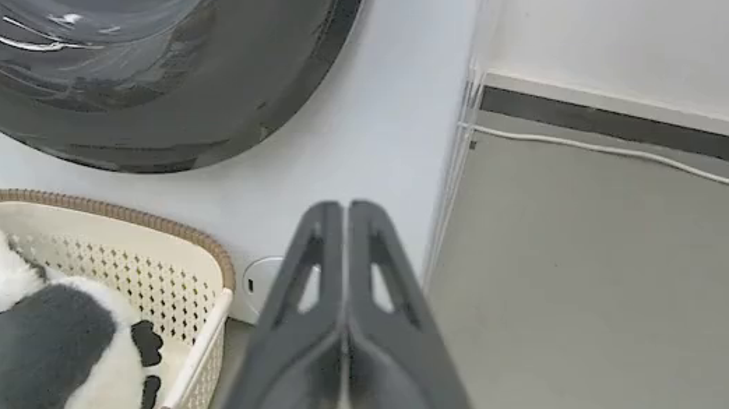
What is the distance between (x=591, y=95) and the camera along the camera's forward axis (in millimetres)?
1020

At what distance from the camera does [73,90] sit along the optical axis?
51.0 centimetres

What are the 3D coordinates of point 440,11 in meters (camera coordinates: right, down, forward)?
(0.047, -0.121, 0.431)

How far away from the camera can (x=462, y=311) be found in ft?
2.577

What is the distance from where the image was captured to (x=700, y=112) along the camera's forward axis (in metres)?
0.991

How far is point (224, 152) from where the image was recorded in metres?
0.493

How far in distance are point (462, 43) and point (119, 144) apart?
26.9 centimetres

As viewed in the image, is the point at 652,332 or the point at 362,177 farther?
the point at 652,332

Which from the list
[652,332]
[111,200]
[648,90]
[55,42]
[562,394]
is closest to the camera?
[55,42]

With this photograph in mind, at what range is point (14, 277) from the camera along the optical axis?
1.937 ft

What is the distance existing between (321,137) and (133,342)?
24.6cm

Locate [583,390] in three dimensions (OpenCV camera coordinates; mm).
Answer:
(222, 189, 720)

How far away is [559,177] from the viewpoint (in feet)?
3.240

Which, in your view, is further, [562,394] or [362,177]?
[562,394]

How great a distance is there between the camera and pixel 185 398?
19.76 inches

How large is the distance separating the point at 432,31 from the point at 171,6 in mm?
201

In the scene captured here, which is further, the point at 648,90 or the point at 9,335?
the point at 648,90

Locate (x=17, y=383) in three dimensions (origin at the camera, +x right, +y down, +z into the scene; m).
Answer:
(-0.280, 0.144, 0.542)

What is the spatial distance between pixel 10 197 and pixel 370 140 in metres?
0.367

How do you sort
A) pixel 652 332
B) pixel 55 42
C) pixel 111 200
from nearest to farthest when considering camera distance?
pixel 55 42 → pixel 111 200 → pixel 652 332

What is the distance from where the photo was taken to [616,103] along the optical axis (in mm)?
1014

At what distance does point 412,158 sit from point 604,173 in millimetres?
579

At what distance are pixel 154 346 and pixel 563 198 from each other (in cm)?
59.2
